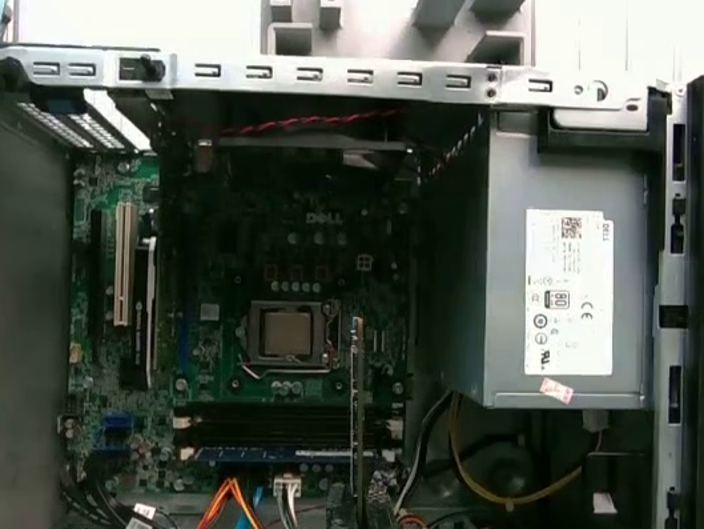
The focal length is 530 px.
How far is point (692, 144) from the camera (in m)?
0.241
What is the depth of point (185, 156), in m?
0.358
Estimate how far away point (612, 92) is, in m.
0.236
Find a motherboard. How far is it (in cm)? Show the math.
Pixel: (229, 268)
Opposite edges: (72, 316), (411, 324)
Size in the image = sqrt((411 - 72)^2 + (324 - 316)^2) = 339 px
Physical size: about 24.5 cm
Distance = focal length * physical size / size in the image = 530 * 24.5 / 339 = 38.3 cm
